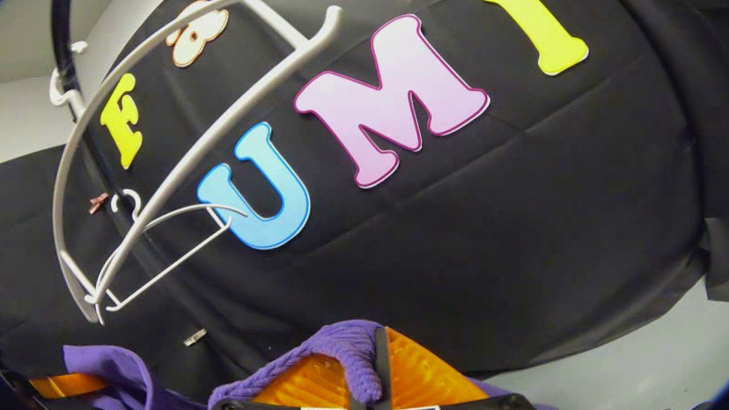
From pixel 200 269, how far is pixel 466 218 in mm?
782

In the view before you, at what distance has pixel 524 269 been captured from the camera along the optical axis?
0.58 meters

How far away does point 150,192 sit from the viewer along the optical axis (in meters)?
0.78

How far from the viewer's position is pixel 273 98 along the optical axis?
1.943ft

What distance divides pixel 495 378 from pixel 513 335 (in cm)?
39.7

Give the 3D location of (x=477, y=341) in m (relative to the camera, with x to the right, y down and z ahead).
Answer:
(0.300, 0.417, 0.675)

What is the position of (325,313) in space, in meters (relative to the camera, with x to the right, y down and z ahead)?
(-0.104, 0.328, 0.734)

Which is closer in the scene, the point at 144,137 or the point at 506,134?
the point at 506,134

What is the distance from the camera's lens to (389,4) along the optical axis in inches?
18.99

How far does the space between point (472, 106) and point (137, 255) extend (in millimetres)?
1232

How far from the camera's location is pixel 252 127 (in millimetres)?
623

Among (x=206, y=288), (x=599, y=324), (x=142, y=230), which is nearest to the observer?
(x=142, y=230)

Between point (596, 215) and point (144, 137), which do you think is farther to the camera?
point (144, 137)

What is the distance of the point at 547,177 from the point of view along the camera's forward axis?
511mm

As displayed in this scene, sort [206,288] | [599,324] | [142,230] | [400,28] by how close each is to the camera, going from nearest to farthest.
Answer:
[142,230] → [400,28] → [599,324] → [206,288]

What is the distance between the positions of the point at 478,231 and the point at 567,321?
44.0 centimetres

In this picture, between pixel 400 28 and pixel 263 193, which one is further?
pixel 263 193

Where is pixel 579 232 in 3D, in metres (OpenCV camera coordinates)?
(0.477, 0.075, 0.532)

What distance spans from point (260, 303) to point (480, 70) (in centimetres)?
86.2

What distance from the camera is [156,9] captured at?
58.6 cm

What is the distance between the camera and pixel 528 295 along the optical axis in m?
0.60

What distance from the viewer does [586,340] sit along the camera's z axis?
645mm

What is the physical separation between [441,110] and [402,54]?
0.14m
